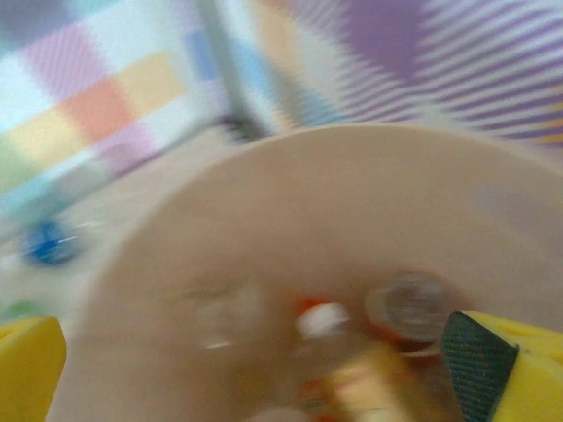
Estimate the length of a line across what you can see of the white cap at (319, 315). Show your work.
Physical size ≈ 2.2 cm
Edge pixels: (314, 306), (329, 331)
Size in the image = sqrt((329 - 314)^2 + (331 - 306)^2) = 29 px
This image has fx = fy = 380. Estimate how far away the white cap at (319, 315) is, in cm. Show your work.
Depth = focal length * physical size / size in the image = 380 * 2.2 / 29 = 28.8 cm
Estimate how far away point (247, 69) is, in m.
0.594
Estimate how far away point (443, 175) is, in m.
0.210
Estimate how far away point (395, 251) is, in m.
0.268
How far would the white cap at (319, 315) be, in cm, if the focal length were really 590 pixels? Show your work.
Depth = focal length * physical size / size in the image = 590 * 2.2 / 29 = 44.8 cm
